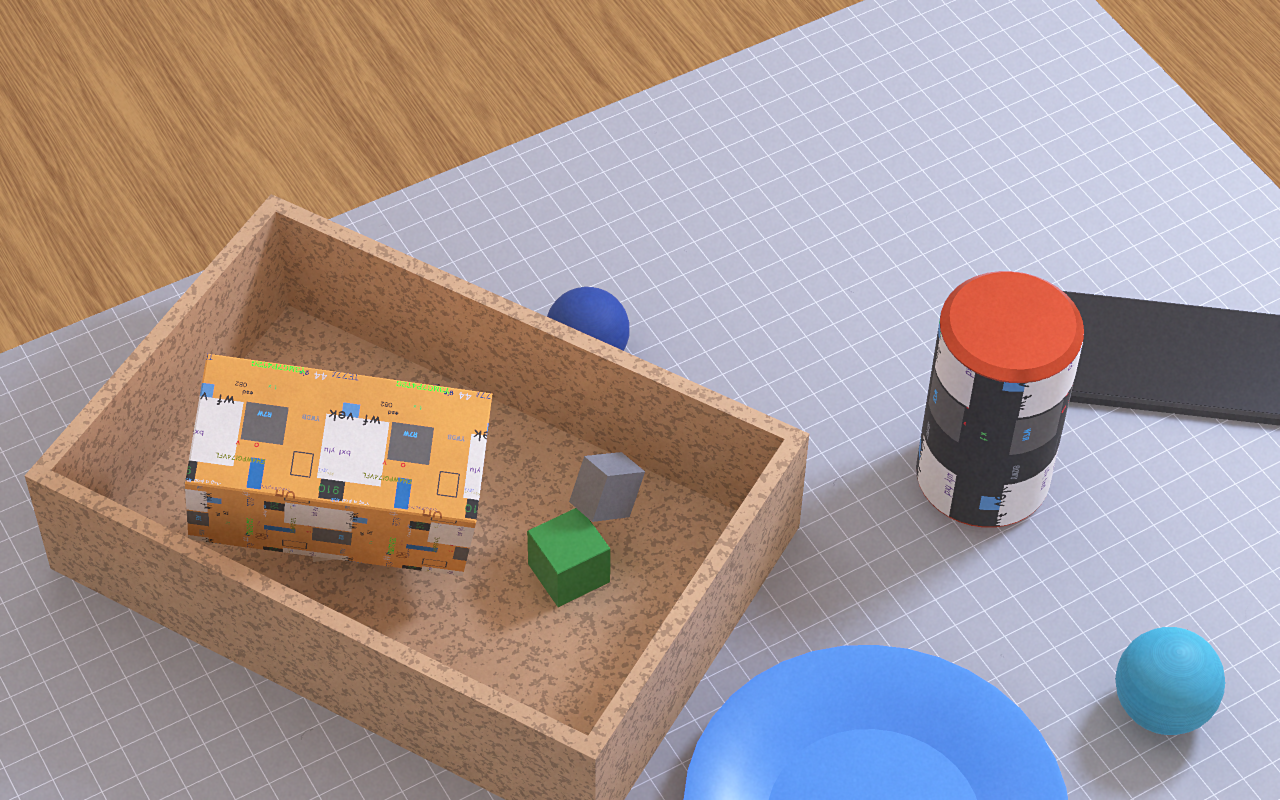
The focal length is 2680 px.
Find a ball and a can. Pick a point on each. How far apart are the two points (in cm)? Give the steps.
Ball: pixel (1170, 680), depth ≈ 120.0 cm
Can: pixel (998, 397), depth ≈ 122.1 cm
Difference in the image plane ≈ 14.7 cm
Depth difference = 122.1 - 120.0 = 2.1 cm
Straight-line distance = sqrt(difference in the image plane^2 + depth difference^2) = sqrt(14.7^2 + 2.1^2) = 14.8 cm
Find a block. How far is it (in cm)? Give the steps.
Pixel: (568, 556)
Opposite edges: (551, 519), (586, 592)
Apparent size = sqrt((586 - 551)^2 + (592 - 519)^2) = 81 px
True size ≈ 3.9 cm
Depth = focal length * true size / apparent size = 2680 * 3.9 / 81 = 129.0 cm
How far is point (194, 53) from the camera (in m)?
2.41
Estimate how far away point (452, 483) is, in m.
1.19
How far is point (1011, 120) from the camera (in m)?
1.47
